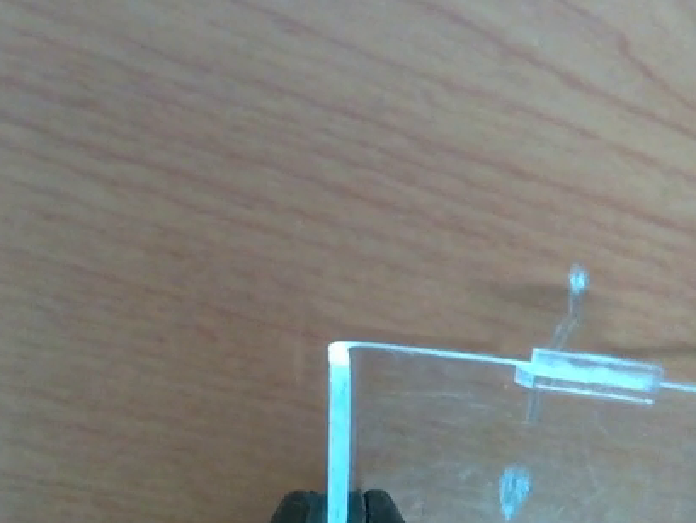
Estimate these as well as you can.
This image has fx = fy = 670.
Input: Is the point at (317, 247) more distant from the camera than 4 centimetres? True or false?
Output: true
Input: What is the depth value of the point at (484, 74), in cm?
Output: It's about 10.7 centimetres away.
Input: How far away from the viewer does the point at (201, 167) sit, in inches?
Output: 3.8 inches from the camera.
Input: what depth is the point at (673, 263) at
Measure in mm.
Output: Its depth is about 112 millimetres.
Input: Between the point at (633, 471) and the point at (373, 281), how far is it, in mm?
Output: Best guess: 54 millimetres.
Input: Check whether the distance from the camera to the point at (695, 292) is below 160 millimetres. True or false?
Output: true
